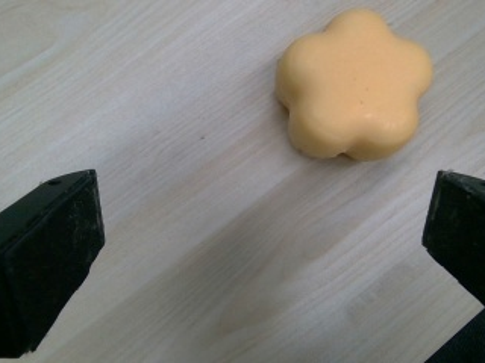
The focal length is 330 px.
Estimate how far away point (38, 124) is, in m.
0.156
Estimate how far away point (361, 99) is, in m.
0.129
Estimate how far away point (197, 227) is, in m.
0.153
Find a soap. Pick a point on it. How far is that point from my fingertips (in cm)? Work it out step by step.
Where the fingertips would meet: pixel (270, 187), depth: about 11.2 cm
Soap: pixel (353, 82), depth: about 13.0 cm
Ahead = object depth - fingertip depth = 13.0 - 11.2 = 1.8 cm
Right of the fingertips: about 3.5 cm
Down from the fingertips: about -4.1 cm
Total distance = sqrt(ahead^2 + right^2 + down^2) = sqrt(1.8^2 + 3.5^2 + (-4.1)^2) = 5.7 cm
